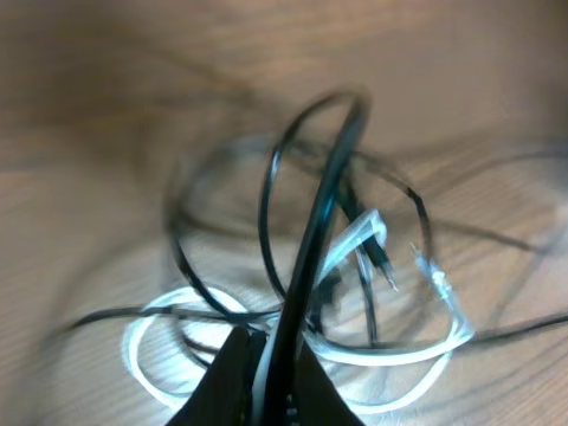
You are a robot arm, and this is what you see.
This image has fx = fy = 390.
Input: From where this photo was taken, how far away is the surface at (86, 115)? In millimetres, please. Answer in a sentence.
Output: Measured from the camera, the surface at (86, 115) is 203 millimetres away.
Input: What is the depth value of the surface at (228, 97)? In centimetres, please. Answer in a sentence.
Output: The estimated depth of the surface at (228, 97) from the camera is 22.4 centimetres.
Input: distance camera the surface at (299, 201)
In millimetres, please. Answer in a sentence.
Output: The estimated depth of the surface at (299, 201) from the camera is 236 millimetres.
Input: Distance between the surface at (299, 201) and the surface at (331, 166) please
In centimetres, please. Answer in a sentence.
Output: The straight-line distance between the surface at (299, 201) and the surface at (331, 166) is 3.0 centimetres.
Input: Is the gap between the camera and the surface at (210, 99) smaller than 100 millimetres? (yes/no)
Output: No
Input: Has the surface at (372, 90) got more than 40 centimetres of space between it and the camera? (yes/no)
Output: No
